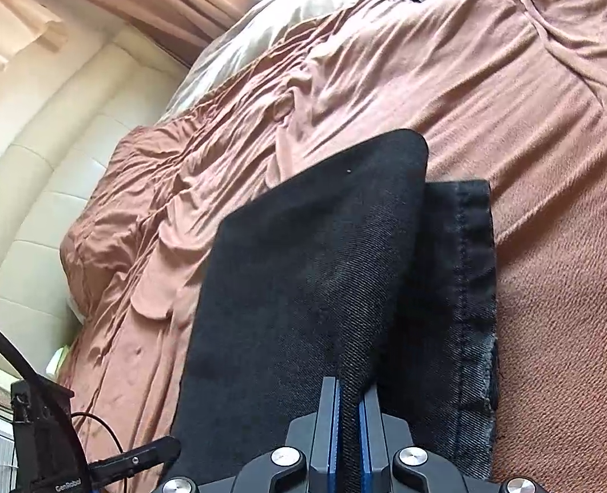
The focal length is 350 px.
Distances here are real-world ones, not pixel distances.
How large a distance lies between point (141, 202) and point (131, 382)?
1.722 feet

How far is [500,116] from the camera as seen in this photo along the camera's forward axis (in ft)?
0.801

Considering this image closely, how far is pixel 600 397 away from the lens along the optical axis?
0.358 feet

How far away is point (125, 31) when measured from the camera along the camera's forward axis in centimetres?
135.9

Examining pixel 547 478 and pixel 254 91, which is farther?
pixel 254 91

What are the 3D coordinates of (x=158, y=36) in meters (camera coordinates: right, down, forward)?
(-0.666, -0.952, 1.363)

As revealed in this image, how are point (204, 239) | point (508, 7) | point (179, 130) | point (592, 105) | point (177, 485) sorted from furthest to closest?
point (179, 130) > point (204, 239) > point (508, 7) > point (592, 105) > point (177, 485)

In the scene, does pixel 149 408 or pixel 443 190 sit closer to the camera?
pixel 443 190

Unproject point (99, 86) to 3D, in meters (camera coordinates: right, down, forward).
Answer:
(-0.878, -0.709, 1.297)

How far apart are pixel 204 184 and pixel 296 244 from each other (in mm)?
482

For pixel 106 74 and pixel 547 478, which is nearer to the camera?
pixel 547 478

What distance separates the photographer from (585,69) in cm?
19.9

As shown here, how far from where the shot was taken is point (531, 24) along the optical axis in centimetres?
25.3

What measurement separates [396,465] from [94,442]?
0.635 meters

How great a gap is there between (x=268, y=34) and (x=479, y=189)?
0.902 m

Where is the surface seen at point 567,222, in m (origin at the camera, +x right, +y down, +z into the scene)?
(0.141, -0.019, 0.163)

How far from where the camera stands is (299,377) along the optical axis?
6.22 inches

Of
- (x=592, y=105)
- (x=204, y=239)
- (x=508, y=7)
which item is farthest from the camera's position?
(x=204, y=239)

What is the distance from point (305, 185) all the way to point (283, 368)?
11.4 cm

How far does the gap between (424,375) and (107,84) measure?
167.4cm

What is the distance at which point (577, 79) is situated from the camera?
0.203 metres

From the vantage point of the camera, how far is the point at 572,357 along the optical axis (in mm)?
129

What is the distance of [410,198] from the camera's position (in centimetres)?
16.8
